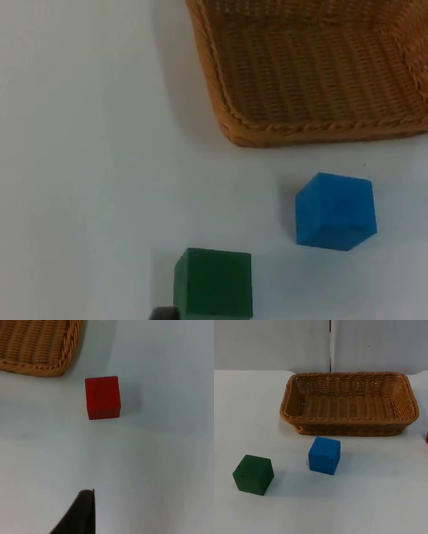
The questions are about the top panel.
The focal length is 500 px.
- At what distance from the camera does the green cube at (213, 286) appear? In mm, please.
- That's 358 millimetres.
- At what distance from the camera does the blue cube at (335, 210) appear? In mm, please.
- That's 411 millimetres.
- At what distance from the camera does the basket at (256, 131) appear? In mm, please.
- That's 407 millimetres.
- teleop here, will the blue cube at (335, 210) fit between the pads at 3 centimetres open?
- No
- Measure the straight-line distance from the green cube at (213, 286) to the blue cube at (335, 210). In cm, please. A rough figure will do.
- Just about 13 centimetres.
